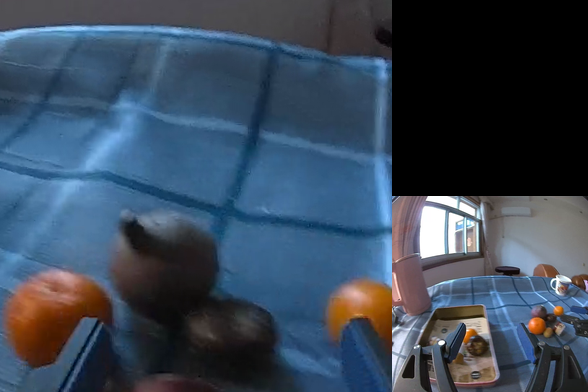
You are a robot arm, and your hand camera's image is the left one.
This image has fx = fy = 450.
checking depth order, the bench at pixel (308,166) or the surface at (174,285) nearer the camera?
the surface at (174,285)

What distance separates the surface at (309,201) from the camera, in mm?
I'd estimate 286 mm.

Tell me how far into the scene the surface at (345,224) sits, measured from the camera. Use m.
Its depth is about 0.264 m.

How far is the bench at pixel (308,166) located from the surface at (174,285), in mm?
Around 180 mm.

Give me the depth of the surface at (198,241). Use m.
0.190 m.

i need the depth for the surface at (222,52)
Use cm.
Roughly 40.5 cm from the viewpoint.

